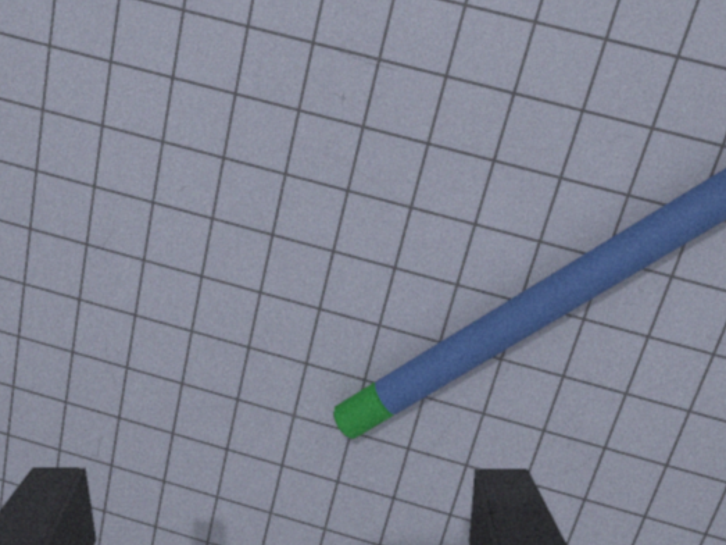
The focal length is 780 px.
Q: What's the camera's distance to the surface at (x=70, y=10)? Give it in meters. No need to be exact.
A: 0.19 m
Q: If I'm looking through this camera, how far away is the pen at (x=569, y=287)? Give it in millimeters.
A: 187 mm
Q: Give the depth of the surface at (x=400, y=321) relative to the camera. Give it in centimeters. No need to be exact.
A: 21 cm
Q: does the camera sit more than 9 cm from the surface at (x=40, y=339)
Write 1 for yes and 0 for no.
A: 1
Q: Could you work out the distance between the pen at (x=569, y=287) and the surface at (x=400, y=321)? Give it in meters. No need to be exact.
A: 0.04 m
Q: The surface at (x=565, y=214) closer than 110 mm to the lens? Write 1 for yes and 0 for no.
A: 0
